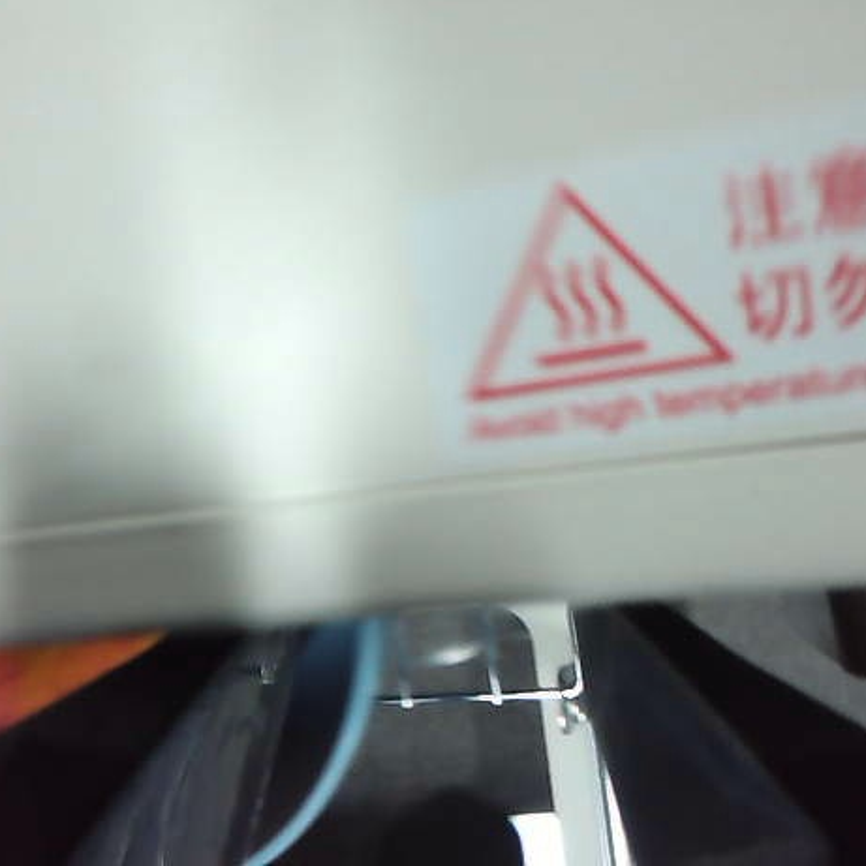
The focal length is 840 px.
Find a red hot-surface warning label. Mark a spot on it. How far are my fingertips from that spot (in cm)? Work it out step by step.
Where the fingertips would meet: pixel (442, 575), depth ≈ 13.4 cm
Red hot-surface warning label: pixel (729, 282), depth ≈ 6.9 cm
Ahead = object depth - fingertip depth = 6.9 - 13.4 = -6.5 cm
Right of the fingertips ≈ 2.3 cm
Down from the fingertips ≈ -3.6 cm
Distance = sqrt(ahead^2 + right^2 + down^2) = sqrt((-6.5)^2 + 2.3^2 + (-3.6)^2) = 7.8 cm
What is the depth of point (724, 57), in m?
0.067
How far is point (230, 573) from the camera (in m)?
0.082
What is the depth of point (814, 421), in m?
0.069
